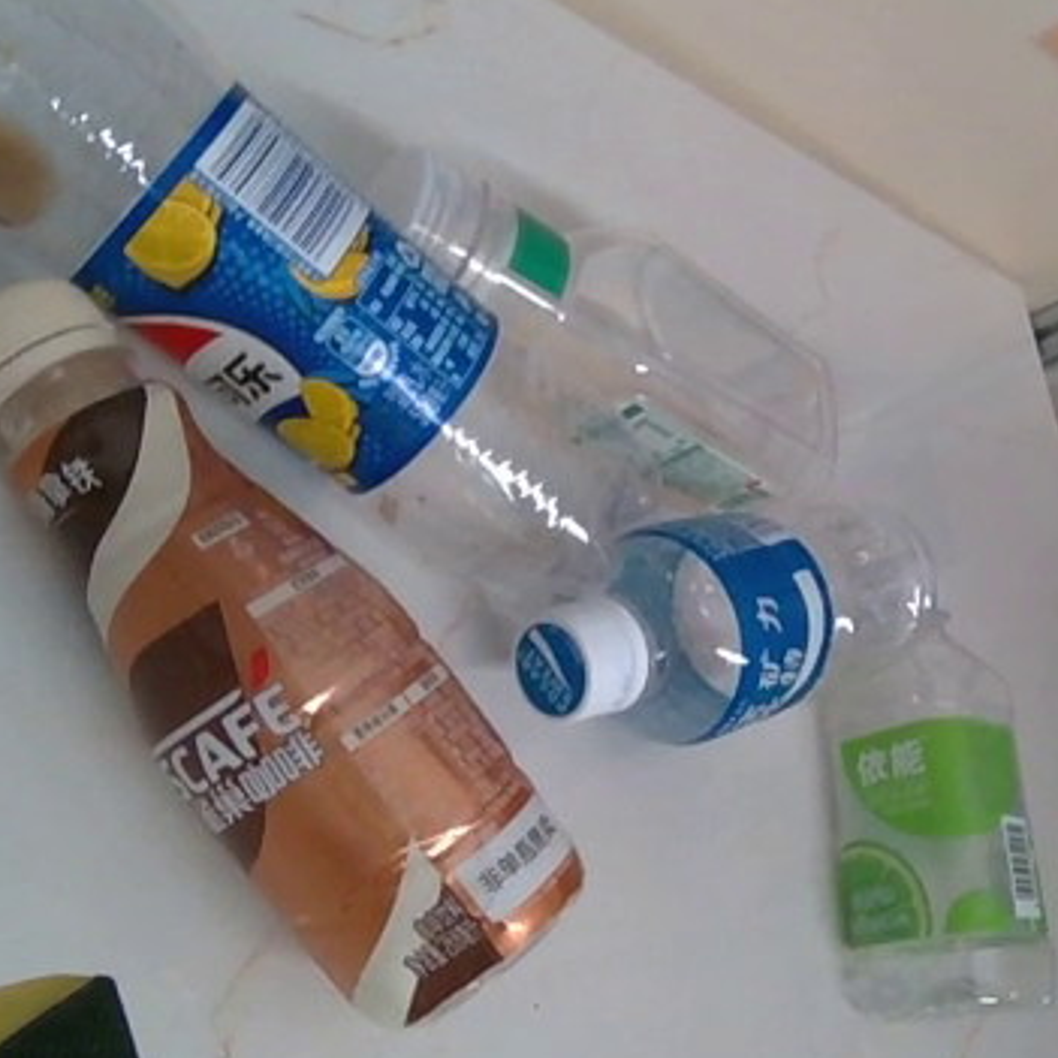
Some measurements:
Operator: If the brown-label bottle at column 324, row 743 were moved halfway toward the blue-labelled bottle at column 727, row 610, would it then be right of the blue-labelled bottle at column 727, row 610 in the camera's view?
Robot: no
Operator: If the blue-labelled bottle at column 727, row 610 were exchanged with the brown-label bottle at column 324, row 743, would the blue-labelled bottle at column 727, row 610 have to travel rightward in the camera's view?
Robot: no
